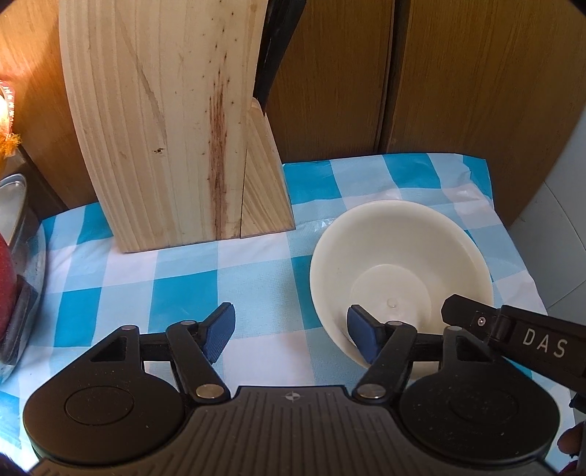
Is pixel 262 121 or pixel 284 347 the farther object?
pixel 284 347

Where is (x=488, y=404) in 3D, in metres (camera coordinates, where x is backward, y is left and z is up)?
(-0.045, -0.048, -0.038)

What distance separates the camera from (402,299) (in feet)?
0.577

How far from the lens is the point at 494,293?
0.177m

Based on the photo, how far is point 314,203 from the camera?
0.234 m

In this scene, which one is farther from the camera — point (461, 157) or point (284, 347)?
point (461, 157)

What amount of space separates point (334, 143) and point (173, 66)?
0.582 feet

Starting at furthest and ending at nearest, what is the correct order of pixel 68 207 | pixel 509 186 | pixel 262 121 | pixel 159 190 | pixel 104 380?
pixel 509 186 > pixel 68 207 > pixel 159 190 > pixel 262 121 > pixel 104 380

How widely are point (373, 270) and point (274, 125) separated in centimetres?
14.8

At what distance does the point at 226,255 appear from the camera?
20.7cm

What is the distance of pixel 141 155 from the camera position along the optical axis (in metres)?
0.140

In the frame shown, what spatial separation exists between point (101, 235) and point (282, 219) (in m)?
0.183

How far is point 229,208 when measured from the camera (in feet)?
0.624

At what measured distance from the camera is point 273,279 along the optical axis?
0.194m

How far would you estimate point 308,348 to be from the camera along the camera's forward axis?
16.4 cm

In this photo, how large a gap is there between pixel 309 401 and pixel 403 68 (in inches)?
9.52

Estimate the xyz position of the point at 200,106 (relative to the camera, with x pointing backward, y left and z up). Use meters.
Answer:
(-0.124, 0.048, 0.074)

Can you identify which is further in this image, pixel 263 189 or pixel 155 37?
pixel 263 189

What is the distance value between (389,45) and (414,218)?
5.68 inches

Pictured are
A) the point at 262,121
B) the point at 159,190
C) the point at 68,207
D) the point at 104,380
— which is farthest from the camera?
the point at 68,207

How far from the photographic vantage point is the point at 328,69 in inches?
7.26

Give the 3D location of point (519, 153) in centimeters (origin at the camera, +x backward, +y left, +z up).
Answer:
(-26.9, -31.9, 13.2)

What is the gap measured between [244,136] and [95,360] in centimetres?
13.2
